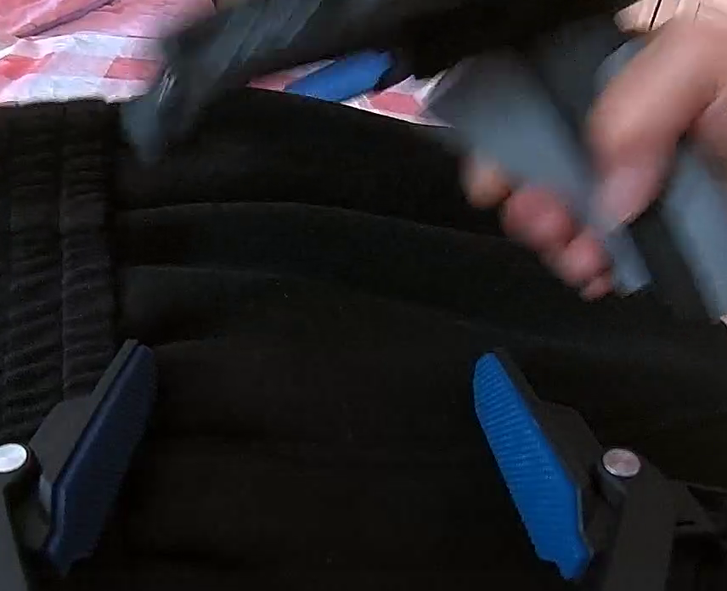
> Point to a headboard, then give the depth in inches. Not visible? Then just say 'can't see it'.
can't see it
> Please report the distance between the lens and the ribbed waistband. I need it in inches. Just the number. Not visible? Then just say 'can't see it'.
5
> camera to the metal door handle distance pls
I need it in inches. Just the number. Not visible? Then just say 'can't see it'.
can't see it
